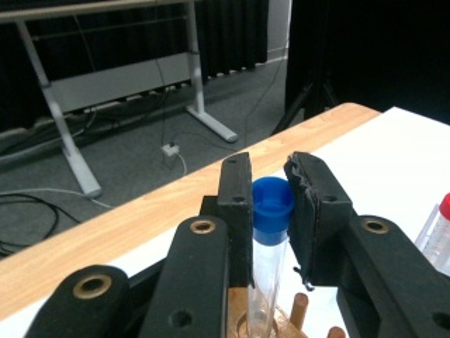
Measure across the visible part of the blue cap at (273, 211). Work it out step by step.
Real size: about 2.0 cm
Edges: (272, 178), (274, 244)
Size in the image = sqrt((274 - 272)^2 + (244 - 178)^2) = 66 px
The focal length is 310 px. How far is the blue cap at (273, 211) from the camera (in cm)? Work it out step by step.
Distance = focal length * real size / size in the image = 310 * 2.0 / 66 = 9.4 cm
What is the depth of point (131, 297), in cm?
6.2
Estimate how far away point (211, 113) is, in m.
1.981
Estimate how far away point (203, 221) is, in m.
0.072
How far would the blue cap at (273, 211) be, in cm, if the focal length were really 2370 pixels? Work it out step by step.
Distance = focal length * real size / size in the image = 2370 * 2.0 / 66 = 71.8 cm
